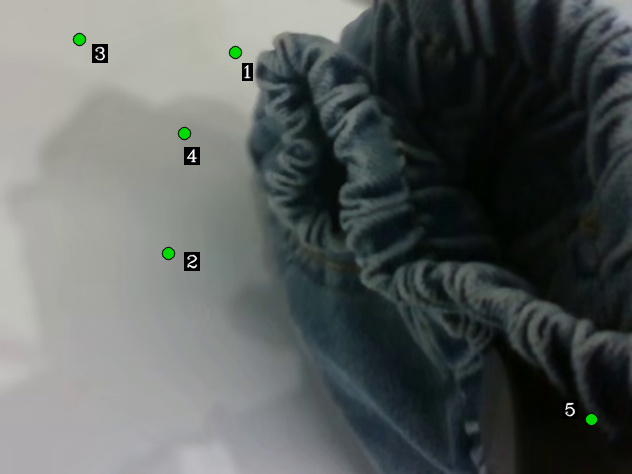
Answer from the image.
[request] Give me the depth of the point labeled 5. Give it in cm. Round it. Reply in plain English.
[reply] Depth: 10 cm.
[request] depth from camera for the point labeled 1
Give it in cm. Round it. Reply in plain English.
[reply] Roughly 27 cm.
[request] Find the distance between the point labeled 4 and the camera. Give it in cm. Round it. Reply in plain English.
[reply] Around 25 cm.
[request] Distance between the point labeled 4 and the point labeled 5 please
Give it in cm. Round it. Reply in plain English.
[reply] approx 19 cm
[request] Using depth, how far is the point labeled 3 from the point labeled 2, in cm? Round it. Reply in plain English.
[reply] The distance is about 9 cm.
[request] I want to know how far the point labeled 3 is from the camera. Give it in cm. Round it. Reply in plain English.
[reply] About 24 cm.
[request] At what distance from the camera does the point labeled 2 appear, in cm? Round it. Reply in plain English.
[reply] Looks like 23 cm.
